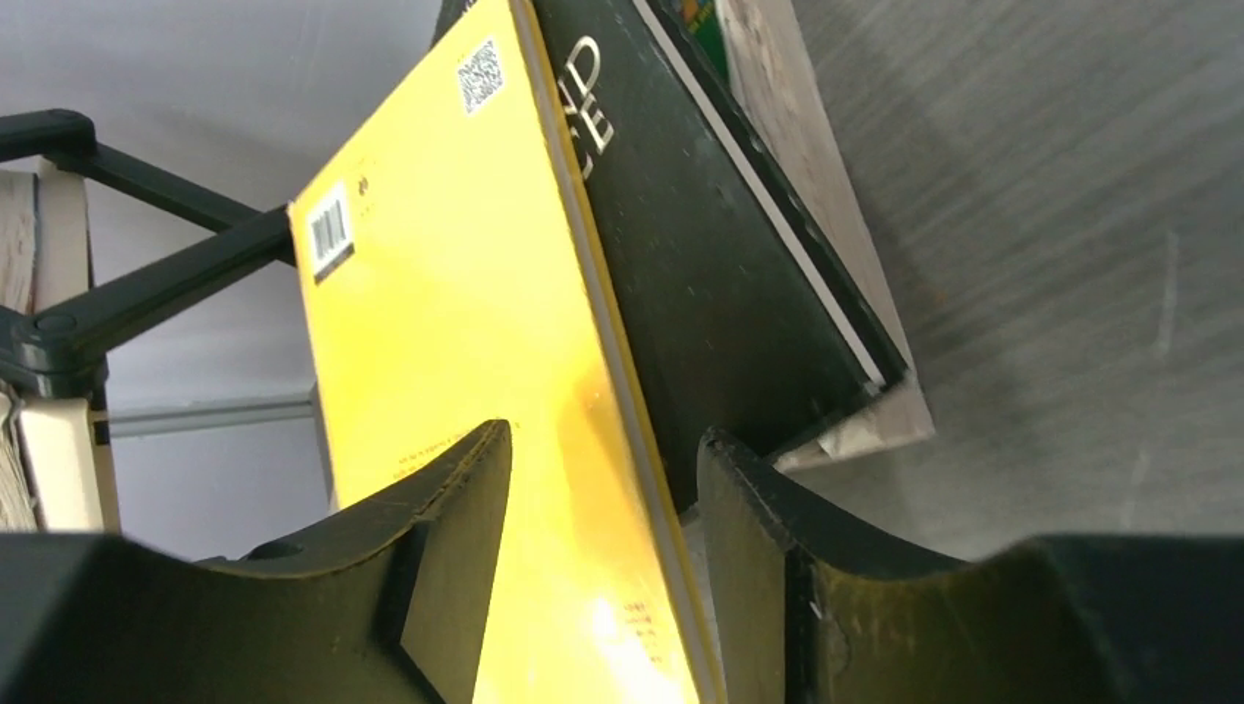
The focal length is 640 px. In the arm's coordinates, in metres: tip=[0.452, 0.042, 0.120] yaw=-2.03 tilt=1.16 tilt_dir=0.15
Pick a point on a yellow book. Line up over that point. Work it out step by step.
Yellow book: at (464, 326)
Going straight down, the gripper lands at: (631, 433)
Gap right in the image ~ -0.065 m
Gap up in the image ~ 0.028 m
Image right, in the arm's axes = (cos(yaw), sin(yaw)) = (cos(-2.03), sin(-2.03)) = (-0.443, -0.896)
Image up, in the arm's axes = (-sin(yaw), cos(yaw)) = (0.896, -0.443)
Move = gap right * image right + gap up * image up = -0.065 * (-0.443, -0.896) + 0.028 * (0.896, -0.443) = (0.054, 0.046) m
New position = tip + move = (0.452, 0.042) + (0.054, 0.046) = (0.506, 0.088) m
Length of the move = sqrt(0.054**2 + 0.046**2) = 0.071 m
Lined up already (within 0.02 m)? 0.071 >= 0.02, so no
